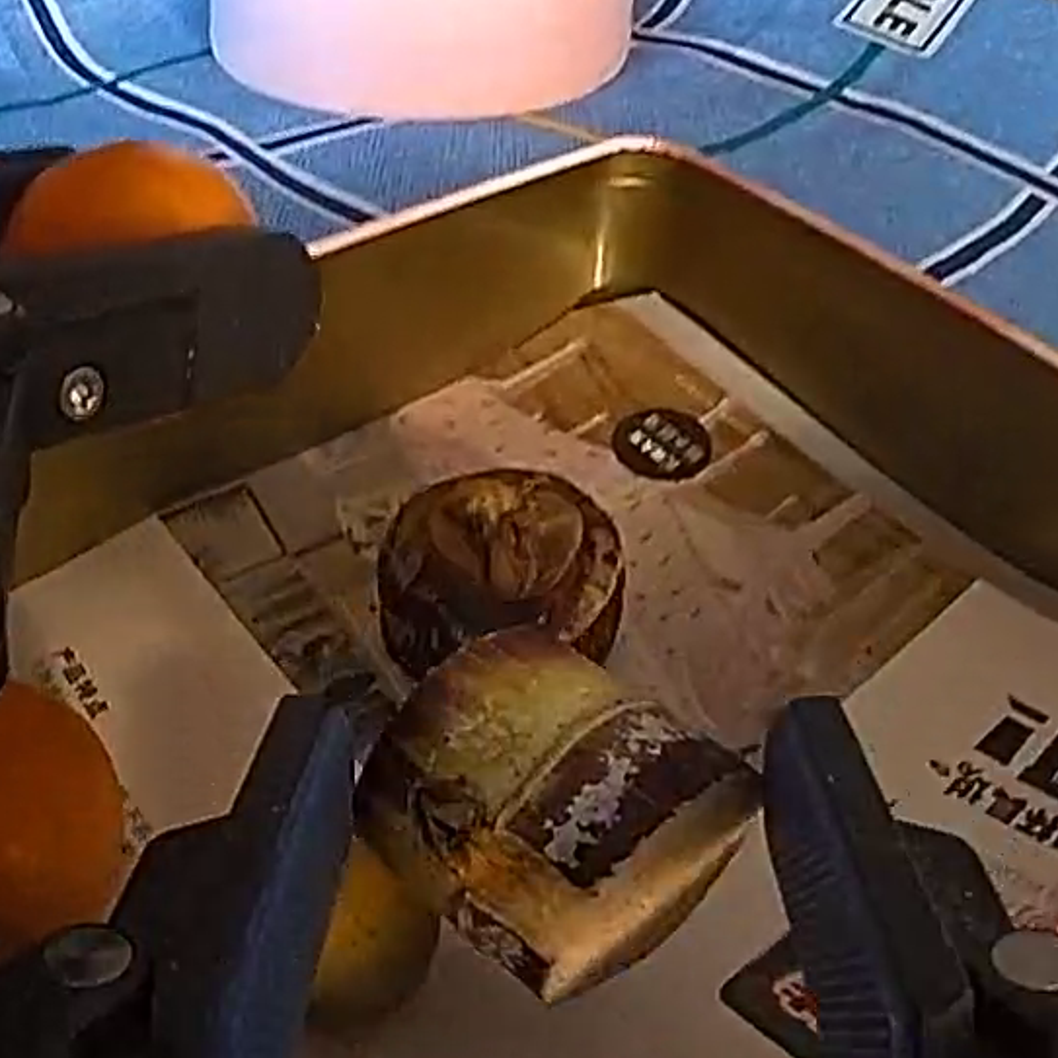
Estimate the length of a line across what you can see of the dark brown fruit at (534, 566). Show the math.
Real span ≈ 3.7 cm
Opposite edges: (375, 583), (621, 557)
Apparent span = √((621 - 375)² + (583 - 557)²) = 247 px
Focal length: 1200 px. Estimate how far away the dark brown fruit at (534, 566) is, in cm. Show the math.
Depth = focal length · real span / apparent span = 1200 · 3.7 / 247 = 18.0 cm
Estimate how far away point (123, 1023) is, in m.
0.071
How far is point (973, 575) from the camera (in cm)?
20.4
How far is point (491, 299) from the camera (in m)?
0.226
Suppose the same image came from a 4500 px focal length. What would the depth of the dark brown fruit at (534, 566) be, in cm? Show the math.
Depth = focal length · real span / apparent span = 4500 · 3.7 / 247 = 67.4 cm
